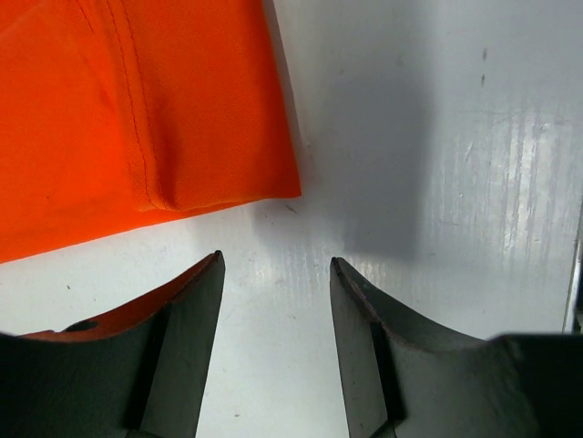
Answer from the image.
Input: depth of the spot at (358, 207)
I need it in cm.
Output: 15.2 cm
Input: Nearer to camera: the spot at (497, 423), or the spot at (163, 148)?
Output: the spot at (497, 423)
Input: In this picture, how far from the camera is the spot at (316, 275) in cm?
Output: 17.1 cm
Input: Is it the case that the spot at (148, 50) lies farther from the camera than the spot at (32, 33)?
Output: no
Input: Where along the depth axis is the spot at (500, 188), counting from the camera in cm?
Output: 13.1 cm
Input: If you stretched a string from the spot at (316, 275) straight to the spot at (163, 148), how long would it be in cm?
Output: 9.0 cm
